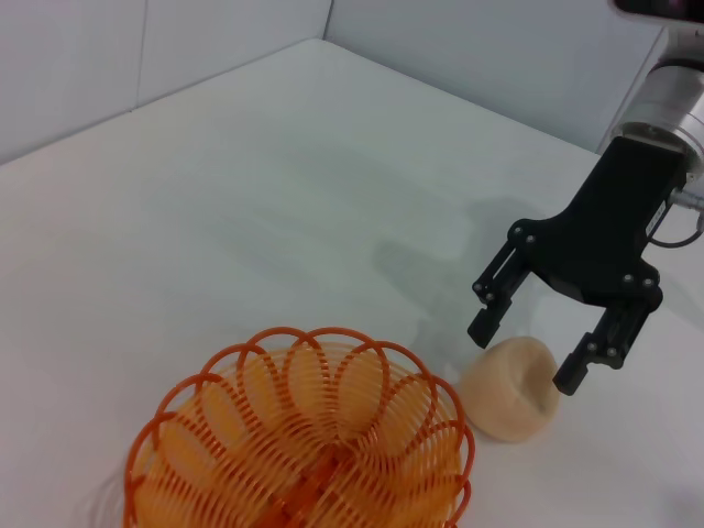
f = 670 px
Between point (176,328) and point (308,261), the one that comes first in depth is point (176,328).
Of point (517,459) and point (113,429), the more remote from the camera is point (517,459).
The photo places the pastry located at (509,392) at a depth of 38.7 centimetres.
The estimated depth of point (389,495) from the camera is 33.3 centimetres.
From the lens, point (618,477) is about 40.7 centimetres away.
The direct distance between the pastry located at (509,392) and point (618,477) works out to 9.1 centimetres.
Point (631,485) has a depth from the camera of 40.5 centimetres.
